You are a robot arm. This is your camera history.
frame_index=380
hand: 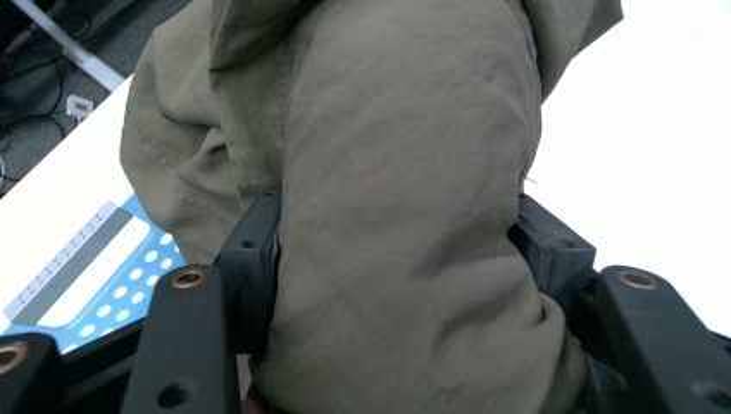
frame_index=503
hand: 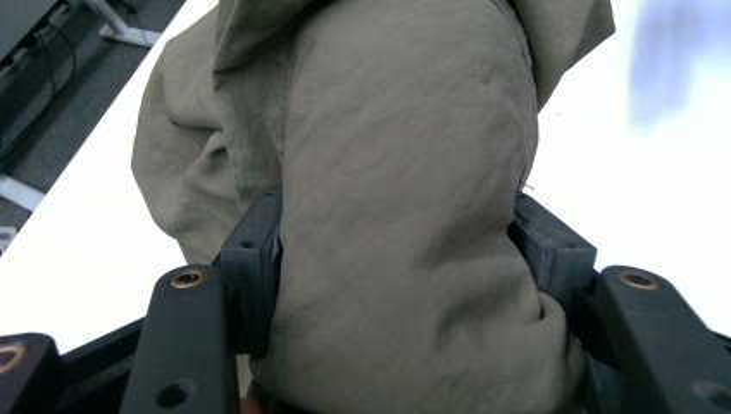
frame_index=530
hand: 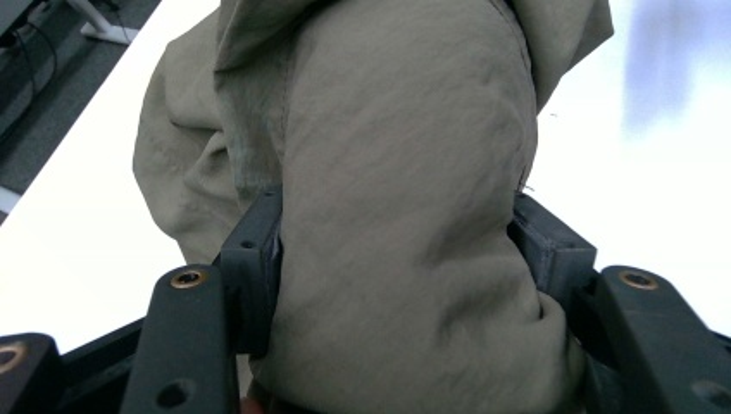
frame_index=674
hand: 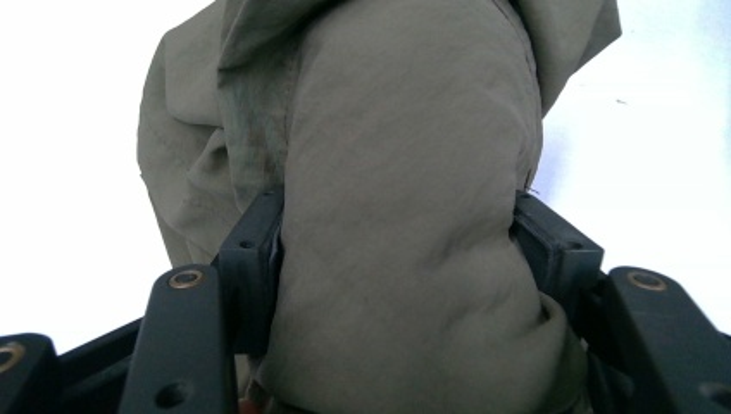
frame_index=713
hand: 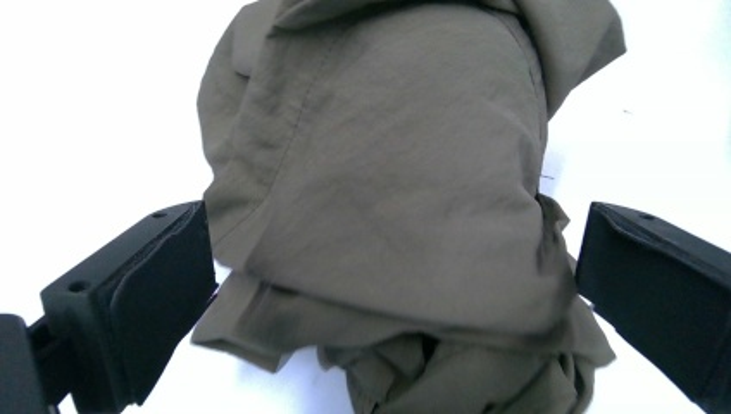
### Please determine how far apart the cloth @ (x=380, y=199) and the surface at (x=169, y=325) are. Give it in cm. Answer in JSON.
{"value_cm": 4.9}

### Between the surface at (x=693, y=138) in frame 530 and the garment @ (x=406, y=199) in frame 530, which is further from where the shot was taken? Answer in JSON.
{"value": "surface at (x=693, y=138) in frame 530"}

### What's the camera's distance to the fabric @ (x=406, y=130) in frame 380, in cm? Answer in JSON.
{"value_cm": 7.2}

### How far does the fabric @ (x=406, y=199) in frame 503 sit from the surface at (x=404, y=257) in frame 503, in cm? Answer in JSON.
{"value_cm": 1.1}

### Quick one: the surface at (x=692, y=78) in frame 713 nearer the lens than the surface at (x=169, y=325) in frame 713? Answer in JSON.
{"value": false}

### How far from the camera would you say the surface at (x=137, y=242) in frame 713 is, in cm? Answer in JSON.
{"value_cm": 7.0}

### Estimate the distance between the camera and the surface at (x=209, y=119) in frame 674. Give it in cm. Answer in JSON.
{"value_cm": 11.1}

